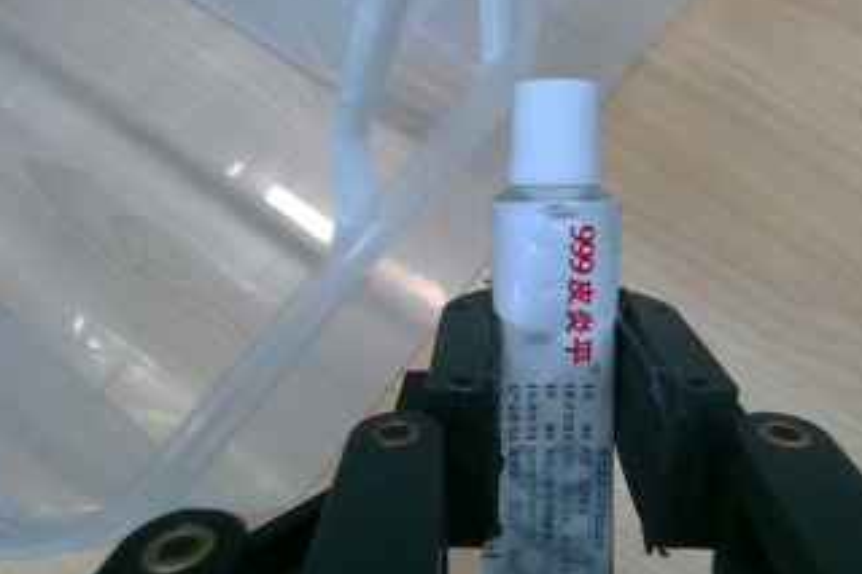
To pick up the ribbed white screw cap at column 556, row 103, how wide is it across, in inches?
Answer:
0.5
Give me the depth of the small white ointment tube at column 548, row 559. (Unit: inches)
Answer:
3.6
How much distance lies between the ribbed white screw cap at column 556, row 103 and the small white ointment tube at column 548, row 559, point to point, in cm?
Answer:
7.2
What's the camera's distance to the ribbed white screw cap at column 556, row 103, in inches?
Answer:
3.6
